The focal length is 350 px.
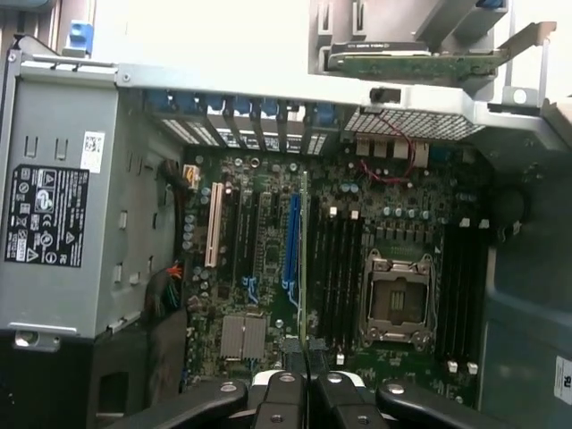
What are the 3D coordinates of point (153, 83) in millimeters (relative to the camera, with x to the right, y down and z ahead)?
(-85, -87, 225)

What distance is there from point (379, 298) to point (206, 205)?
20.7 centimetres

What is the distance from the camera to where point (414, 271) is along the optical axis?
36.8cm

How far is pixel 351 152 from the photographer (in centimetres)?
37.3

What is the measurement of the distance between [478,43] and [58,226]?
17.57 inches

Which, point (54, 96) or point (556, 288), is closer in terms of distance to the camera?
point (54, 96)

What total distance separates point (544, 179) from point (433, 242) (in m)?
0.115

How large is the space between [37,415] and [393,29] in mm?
469

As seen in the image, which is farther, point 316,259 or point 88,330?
point 316,259

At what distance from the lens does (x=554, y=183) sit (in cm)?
28.3

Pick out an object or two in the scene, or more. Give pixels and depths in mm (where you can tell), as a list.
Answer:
- ram [306, 268]
- processor socket [396, 298]: 368 mm

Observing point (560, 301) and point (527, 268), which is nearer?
point (560, 301)

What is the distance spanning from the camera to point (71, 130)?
22.8cm

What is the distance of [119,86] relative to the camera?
226mm

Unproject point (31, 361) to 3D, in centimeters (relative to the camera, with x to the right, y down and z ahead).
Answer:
(-16.4, 9.2, 22.5)

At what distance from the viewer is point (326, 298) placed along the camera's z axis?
1.208 ft

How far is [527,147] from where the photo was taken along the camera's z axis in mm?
267

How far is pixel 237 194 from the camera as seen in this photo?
36.7 centimetres
